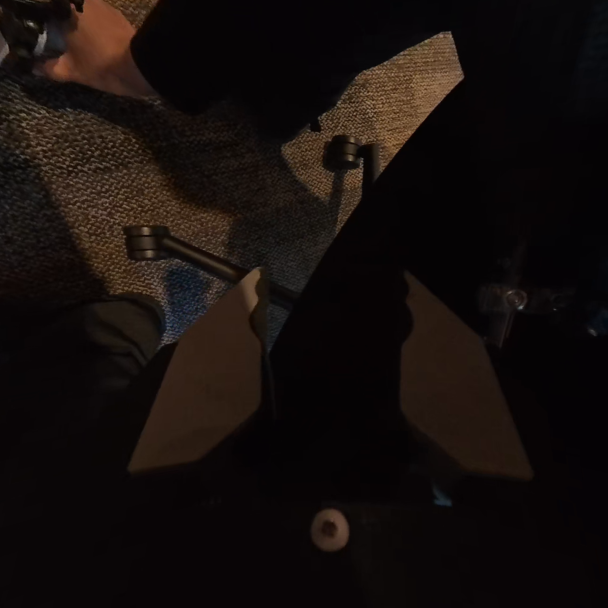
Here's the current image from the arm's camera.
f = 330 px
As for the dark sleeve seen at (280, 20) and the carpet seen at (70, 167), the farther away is the carpet.
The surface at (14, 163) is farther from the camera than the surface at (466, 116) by 12 inches.
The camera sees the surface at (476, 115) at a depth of 5 inches.
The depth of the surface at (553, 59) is 4 inches.
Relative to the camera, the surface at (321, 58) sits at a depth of 11 inches.
